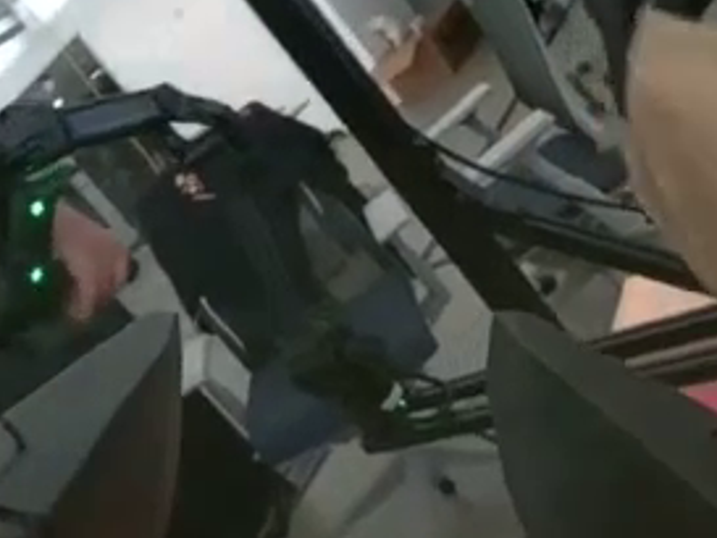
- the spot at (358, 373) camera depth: 0.956 m
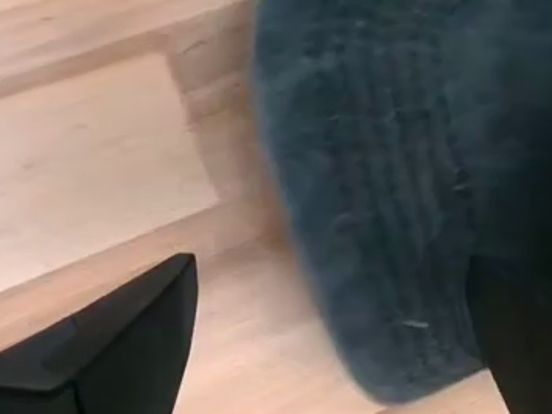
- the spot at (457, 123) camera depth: 0.136 m
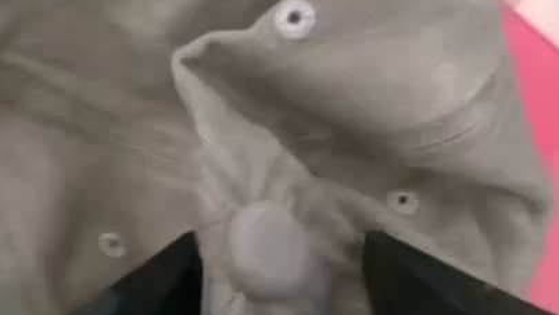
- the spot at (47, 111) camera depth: 0.116 m
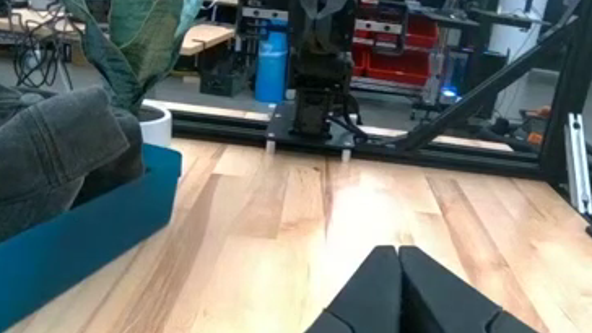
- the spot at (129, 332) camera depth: 0.365 m
